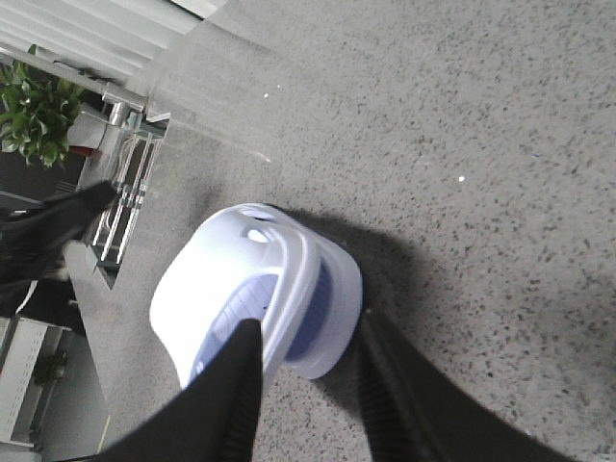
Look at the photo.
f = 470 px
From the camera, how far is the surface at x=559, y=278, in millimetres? 190 mm
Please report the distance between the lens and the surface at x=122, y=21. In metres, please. 1.018 m
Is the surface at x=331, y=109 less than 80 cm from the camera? yes
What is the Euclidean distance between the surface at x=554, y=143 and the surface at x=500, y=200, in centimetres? 3.4 cm
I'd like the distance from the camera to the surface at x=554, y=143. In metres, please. 0.210 m
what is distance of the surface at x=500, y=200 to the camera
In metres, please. 0.224 m
